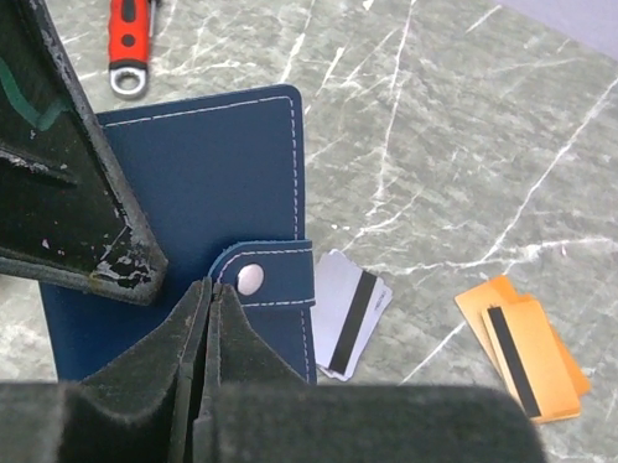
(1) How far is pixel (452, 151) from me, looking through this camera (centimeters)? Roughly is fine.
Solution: Its depth is about 52 cm.
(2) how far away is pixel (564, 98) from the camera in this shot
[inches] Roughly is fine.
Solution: About 23 in from the camera.
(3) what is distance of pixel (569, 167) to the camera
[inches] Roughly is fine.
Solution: Pixel (569, 167) sits about 21 in away.
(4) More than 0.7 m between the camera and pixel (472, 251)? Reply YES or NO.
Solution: NO
